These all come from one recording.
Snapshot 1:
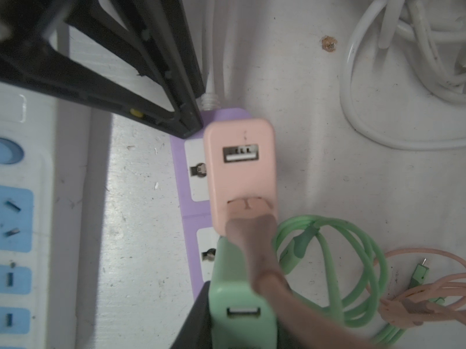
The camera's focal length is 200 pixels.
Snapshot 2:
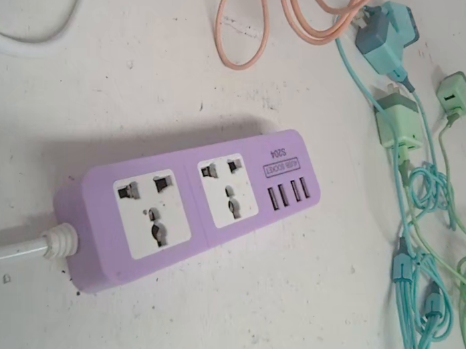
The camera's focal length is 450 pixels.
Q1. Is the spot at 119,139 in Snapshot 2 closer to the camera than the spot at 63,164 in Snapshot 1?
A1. No.

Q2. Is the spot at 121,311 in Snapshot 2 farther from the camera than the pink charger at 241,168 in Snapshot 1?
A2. Yes.

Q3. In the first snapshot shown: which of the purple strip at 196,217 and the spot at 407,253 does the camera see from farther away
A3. The spot at 407,253.

